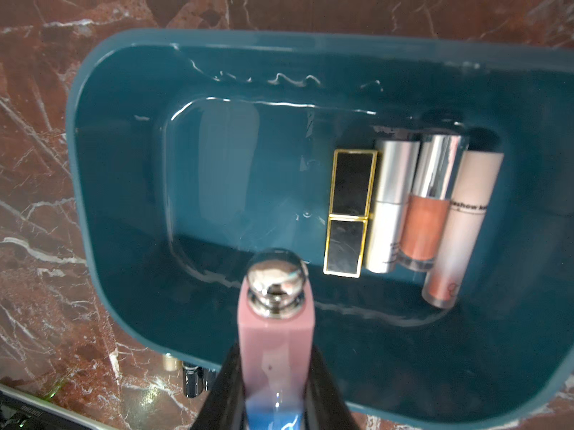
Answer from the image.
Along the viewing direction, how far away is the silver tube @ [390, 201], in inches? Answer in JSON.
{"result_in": 5.7}

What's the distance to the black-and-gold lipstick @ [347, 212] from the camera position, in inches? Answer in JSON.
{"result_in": 5.9}

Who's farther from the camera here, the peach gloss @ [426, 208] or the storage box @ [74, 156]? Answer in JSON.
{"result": "peach gloss"}

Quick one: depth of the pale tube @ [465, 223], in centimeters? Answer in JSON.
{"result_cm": 14.3}

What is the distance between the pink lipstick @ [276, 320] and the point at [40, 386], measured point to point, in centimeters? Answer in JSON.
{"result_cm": 45.2}

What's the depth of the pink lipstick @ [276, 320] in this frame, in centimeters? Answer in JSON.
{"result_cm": 6.4}

